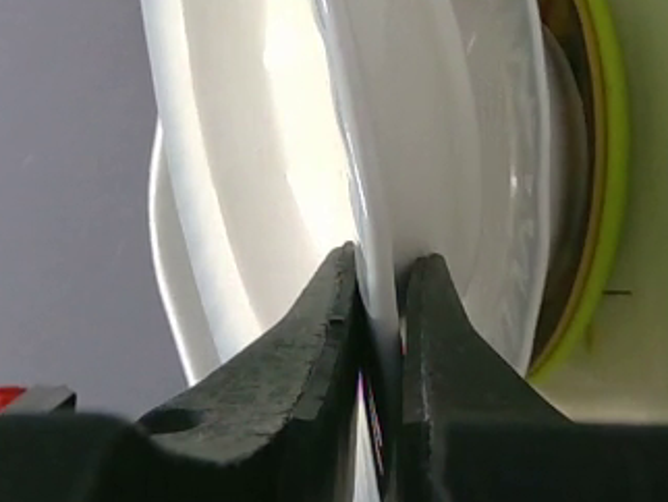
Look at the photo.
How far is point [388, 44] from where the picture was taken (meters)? Around 0.141 m.
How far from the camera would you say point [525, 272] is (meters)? Around 0.172 m.
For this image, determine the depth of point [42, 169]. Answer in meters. Around 0.792 m.
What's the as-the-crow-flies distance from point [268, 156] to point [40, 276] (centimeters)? Around 62.3 cm.
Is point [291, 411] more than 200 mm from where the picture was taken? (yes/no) No.
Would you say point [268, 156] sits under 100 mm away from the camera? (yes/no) No.
